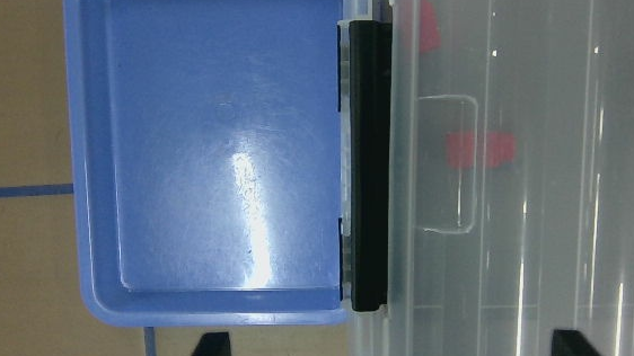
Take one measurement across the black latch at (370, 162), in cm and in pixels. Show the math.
Real span ≈ 17.6 cm
Endpoints: (370, 20), (370, 310)
Span in pixels = 310 - 20 = 290 px
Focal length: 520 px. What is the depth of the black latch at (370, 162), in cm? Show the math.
Distance from the camera = focal length * real span / span in pixels = 520 * 17.6 / 290 = 31.6 cm
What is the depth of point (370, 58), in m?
0.312
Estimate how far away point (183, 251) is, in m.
0.498
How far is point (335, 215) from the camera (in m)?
0.495
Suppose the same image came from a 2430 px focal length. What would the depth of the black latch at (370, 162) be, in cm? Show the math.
Distance from the camera = focal length * real span / span in pixels = 2430 * 17.6 / 290 = 147.5 cm
